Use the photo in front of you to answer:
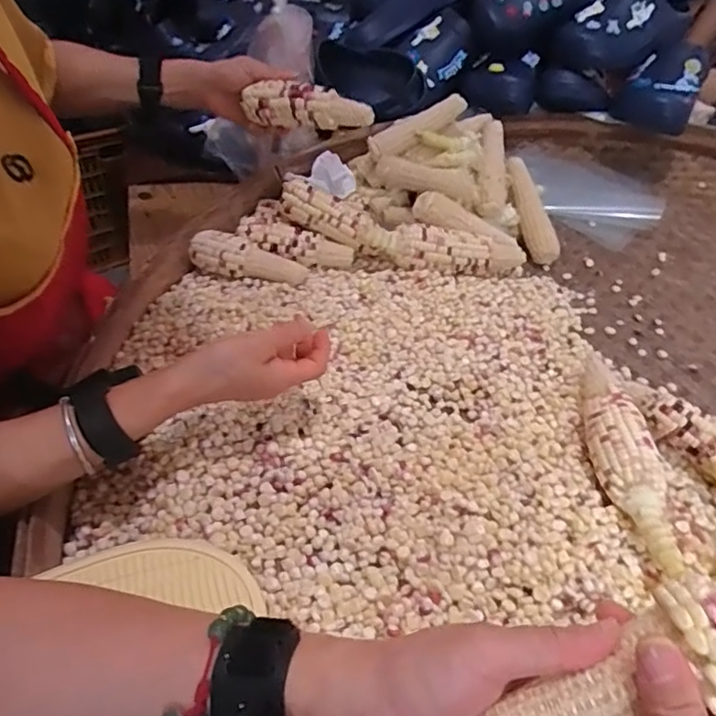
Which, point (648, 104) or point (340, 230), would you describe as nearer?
point (340, 230)

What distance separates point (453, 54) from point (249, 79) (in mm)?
446

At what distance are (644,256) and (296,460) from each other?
60.5cm

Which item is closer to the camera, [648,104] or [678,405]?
[678,405]

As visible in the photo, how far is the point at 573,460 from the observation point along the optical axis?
0.52 meters

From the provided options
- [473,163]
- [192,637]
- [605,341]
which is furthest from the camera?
[473,163]

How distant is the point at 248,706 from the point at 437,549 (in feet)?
0.68

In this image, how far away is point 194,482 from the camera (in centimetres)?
47.6

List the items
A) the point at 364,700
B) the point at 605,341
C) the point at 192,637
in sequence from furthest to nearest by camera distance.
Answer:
the point at 605,341
the point at 192,637
the point at 364,700

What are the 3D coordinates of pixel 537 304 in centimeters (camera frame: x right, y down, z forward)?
(21.4, -6.4, 69.8)

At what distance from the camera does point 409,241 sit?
0.69 metres

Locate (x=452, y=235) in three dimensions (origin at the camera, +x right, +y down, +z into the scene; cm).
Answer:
(11.4, -14.7, 70.3)

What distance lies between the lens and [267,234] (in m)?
0.69

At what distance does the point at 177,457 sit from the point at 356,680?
274mm

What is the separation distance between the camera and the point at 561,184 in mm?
921

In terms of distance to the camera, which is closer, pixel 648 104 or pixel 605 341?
pixel 605 341

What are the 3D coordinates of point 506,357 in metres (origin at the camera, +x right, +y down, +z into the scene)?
(0.156, 0.000, 0.616)

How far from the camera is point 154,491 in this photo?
47.0 cm

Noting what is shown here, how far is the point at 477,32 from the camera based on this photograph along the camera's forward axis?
95.2 centimetres

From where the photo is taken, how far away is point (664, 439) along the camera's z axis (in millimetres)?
529

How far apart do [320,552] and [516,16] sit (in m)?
0.90

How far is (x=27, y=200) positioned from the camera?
441 millimetres

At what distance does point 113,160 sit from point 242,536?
1275mm
